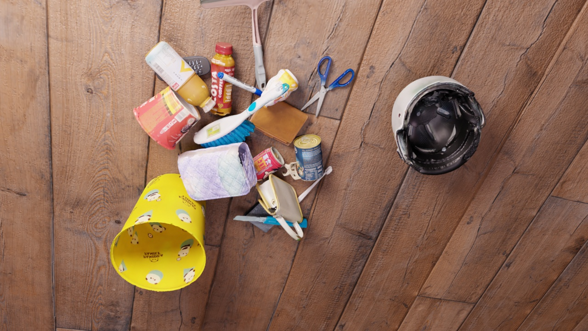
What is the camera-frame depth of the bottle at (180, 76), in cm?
100.5
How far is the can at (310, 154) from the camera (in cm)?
117.5
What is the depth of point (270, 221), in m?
1.282
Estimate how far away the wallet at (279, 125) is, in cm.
113.2
